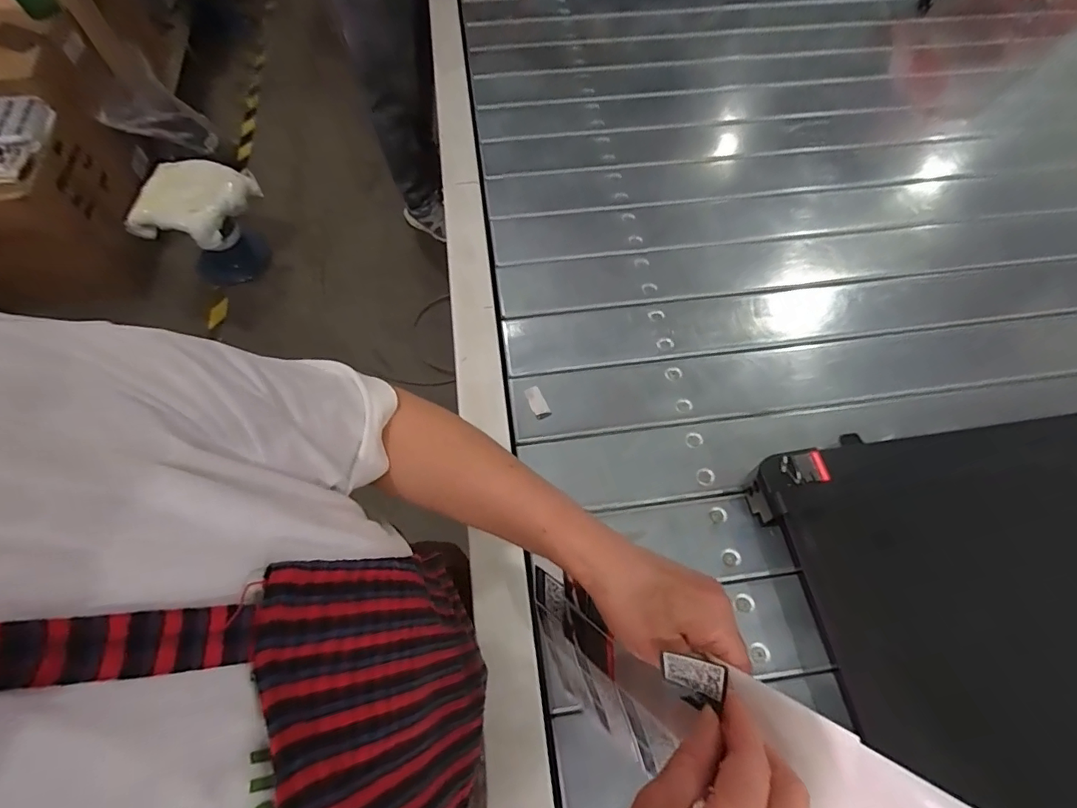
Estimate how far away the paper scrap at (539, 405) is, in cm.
66.1
